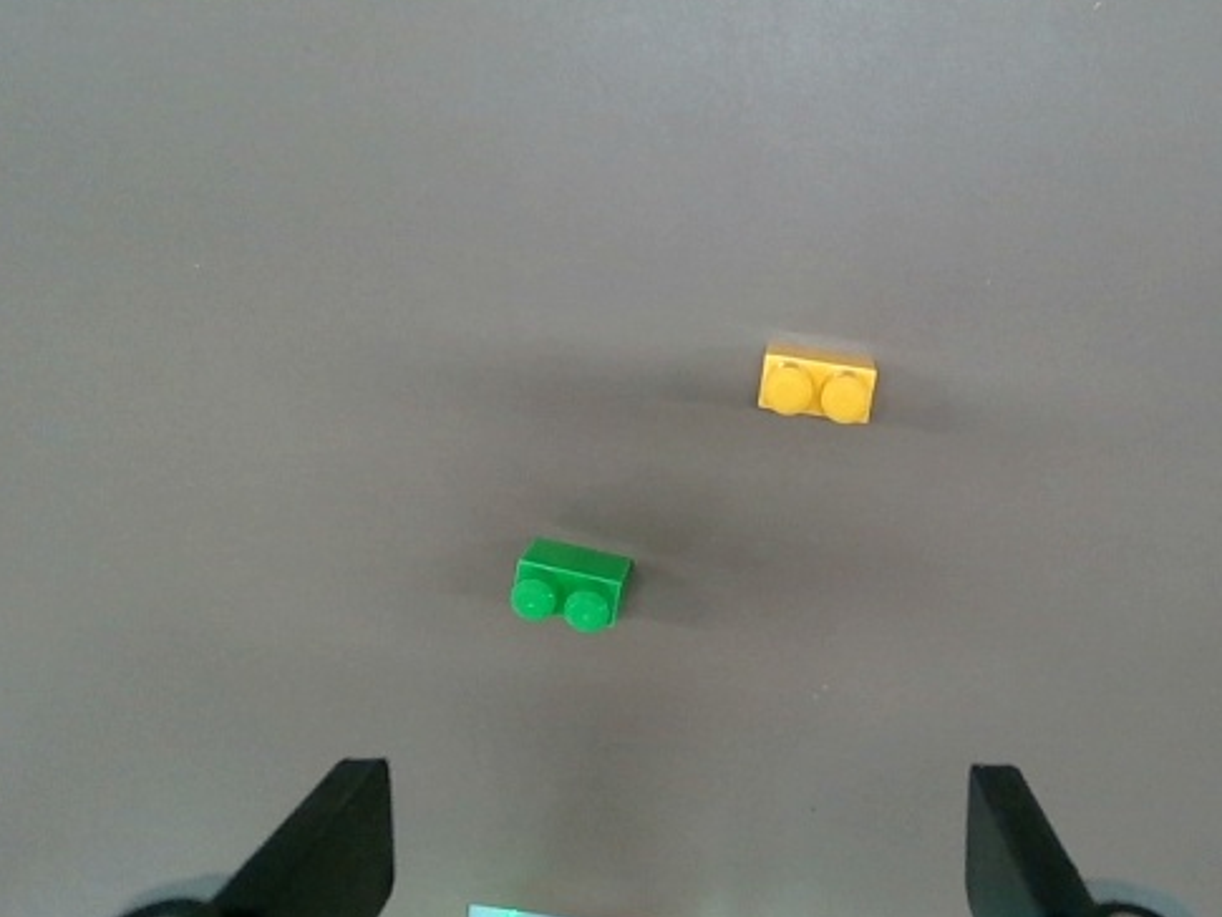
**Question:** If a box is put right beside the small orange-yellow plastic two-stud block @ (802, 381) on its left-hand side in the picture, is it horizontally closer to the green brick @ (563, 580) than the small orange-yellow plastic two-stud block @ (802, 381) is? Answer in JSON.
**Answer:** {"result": "yes"}

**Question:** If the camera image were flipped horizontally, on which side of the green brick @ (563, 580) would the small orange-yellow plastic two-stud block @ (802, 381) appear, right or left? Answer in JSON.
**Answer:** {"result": "left"}

